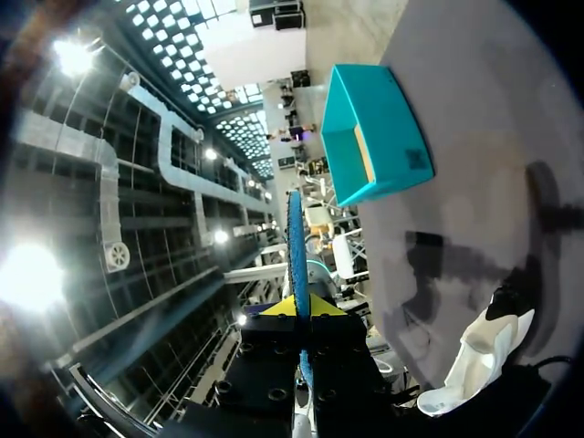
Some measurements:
Operator: Depth reading at the surface at (259,189)?
Robot: Approximately 7.46 m.
Operator: In this picture, how far from the camera is the surface at (338,140)?
Robot: Approximately 0.67 m.
Operator: When you look at this picture and think about how far things are from the camera, which would you say is nearer, the surface at (311,233) or the surface at (194,234)?
Robot: The surface at (311,233).
Operator: Let me know the depth of the surface at (443,160).
Robot: Approximately 0.27 m.
Operator: Determine the distance from the surface at (194,234) to the surface at (443,160).
Robot: Approximately 6.79 m.
